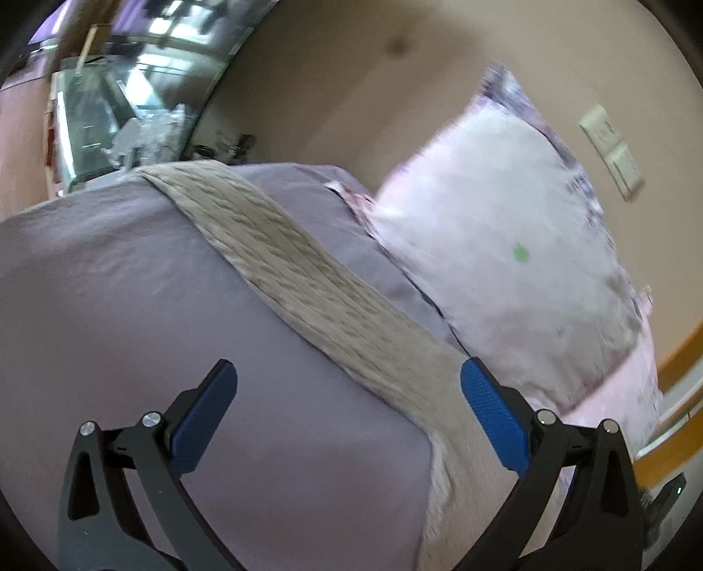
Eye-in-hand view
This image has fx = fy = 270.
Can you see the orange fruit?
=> no
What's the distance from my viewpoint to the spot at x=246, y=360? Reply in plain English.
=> From where the picture was taken, the spot at x=246, y=360 is about 13.7 centimetres away.
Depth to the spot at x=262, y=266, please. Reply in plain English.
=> Measured from the camera, the spot at x=262, y=266 is 17.8 centimetres away.
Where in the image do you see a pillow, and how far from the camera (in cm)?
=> x=505, y=246, 26.1 centimetres
